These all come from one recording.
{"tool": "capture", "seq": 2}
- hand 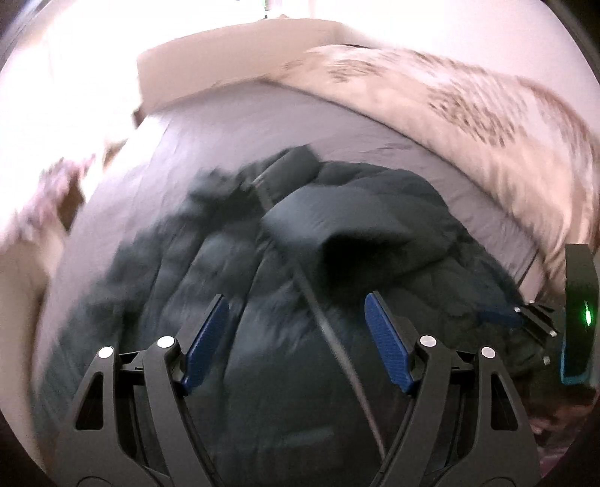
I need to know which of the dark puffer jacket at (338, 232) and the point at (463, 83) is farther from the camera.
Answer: The point at (463, 83) is deeper.
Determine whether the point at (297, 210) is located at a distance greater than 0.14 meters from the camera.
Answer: yep
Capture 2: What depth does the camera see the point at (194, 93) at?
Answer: It's 1.401 meters away.
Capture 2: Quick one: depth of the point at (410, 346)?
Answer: It's about 0.069 meters away.
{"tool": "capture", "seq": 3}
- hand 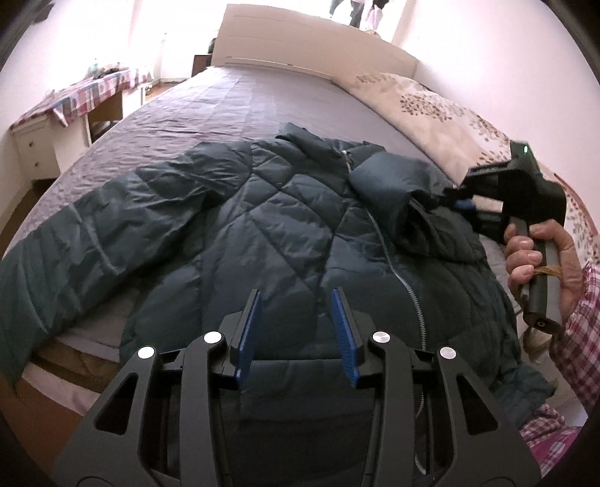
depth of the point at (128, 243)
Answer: Roughly 0.160 meters from the viewpoint.
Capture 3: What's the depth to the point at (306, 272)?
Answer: 0.202 meters.
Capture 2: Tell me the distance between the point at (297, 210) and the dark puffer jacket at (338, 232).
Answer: Approximately 0.065 meters.
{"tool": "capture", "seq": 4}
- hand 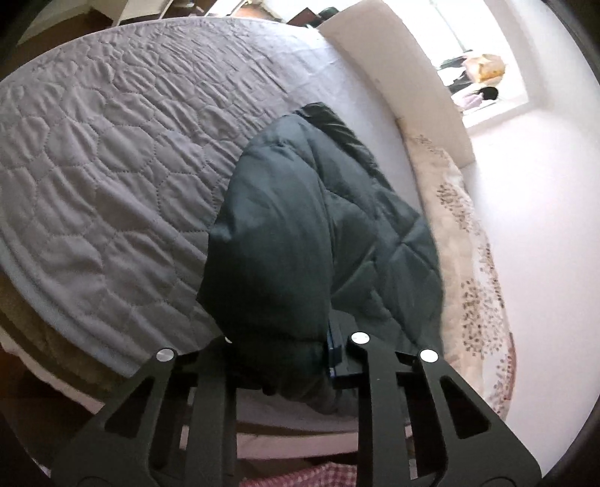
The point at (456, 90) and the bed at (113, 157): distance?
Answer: Around 3.668 meters, point to point.
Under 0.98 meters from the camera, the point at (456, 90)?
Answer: nope
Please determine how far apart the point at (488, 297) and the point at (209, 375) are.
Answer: Roughly 1.157 meters in a straight line.
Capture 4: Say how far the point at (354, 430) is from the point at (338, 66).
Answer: My estimate is 1.257 meters.
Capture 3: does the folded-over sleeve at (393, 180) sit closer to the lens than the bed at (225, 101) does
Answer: yep
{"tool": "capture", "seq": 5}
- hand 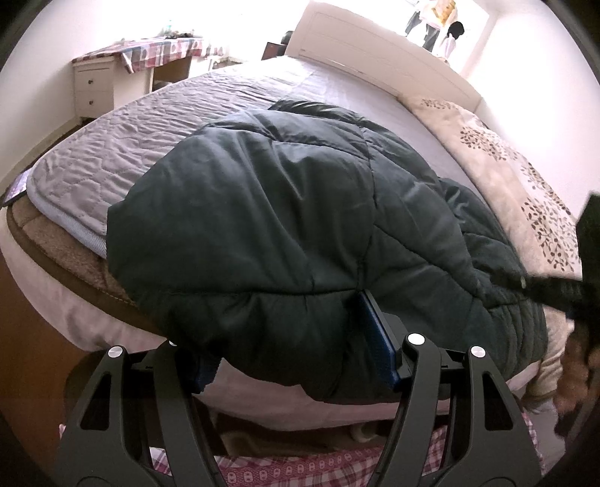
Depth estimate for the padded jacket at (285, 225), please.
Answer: Around 0.099 meters.
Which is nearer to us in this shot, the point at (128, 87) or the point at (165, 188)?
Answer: That's the point at (165, 188).
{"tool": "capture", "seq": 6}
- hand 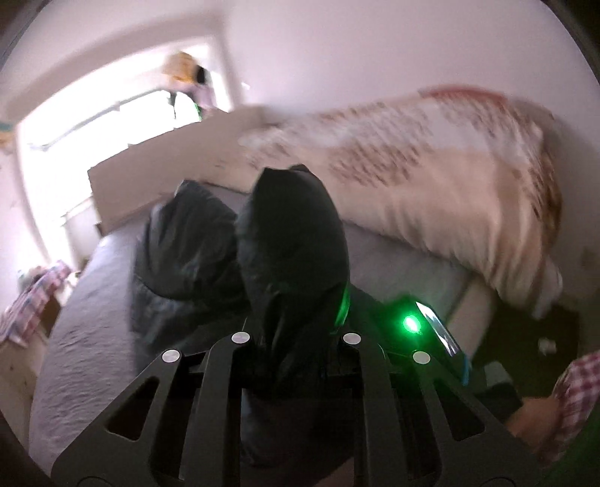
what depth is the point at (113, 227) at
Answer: It's 1.485 meters away.
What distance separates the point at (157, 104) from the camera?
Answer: Somewhere near 2.609 meters.
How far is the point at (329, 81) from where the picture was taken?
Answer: Looks like 1.152 meters.
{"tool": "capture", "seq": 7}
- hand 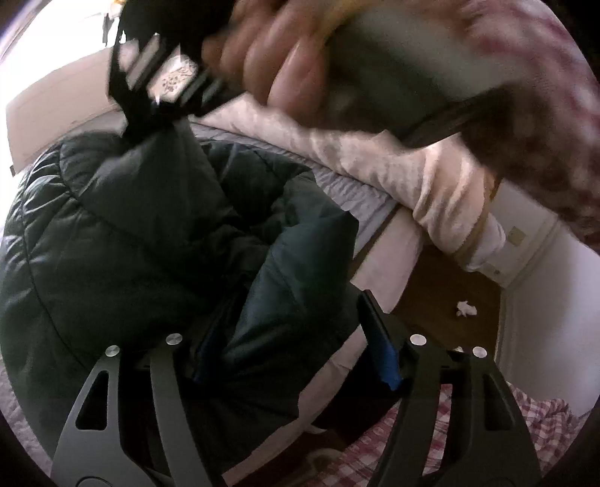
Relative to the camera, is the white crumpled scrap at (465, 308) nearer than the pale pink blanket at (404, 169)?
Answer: nope
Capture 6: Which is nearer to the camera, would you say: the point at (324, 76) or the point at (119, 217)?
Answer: Should be the point at (324, 76).
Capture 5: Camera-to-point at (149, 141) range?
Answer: That's 0.224 meters.
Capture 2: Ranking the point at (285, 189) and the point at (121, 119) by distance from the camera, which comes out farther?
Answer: the point at (121, 119)
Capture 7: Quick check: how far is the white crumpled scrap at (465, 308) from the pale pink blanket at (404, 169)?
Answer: It comes to 0.872 meters.
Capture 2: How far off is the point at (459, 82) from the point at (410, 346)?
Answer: Around 0.900 meters, point to point.
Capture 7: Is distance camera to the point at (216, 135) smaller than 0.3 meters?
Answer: nope
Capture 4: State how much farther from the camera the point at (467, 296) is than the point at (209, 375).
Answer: The point at (467, 296) is 0.647 meters farther back.
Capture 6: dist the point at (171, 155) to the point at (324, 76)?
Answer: roughly 1.368 meters
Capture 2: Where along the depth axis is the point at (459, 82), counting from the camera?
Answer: It's about 0.499 meters away.
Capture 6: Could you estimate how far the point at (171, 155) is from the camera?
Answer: Maybe 1.648 meters.
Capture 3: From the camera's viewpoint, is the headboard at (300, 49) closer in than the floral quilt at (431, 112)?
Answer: nope
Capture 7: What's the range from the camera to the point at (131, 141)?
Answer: Looks like 0.121 meters.
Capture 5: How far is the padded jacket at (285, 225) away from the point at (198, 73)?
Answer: Roughly 2.173 meters.
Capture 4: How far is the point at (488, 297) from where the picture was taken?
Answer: The camera is 0.748 meters from the point at (488, 297).
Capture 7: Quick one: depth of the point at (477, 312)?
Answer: That's 0.766 meters.
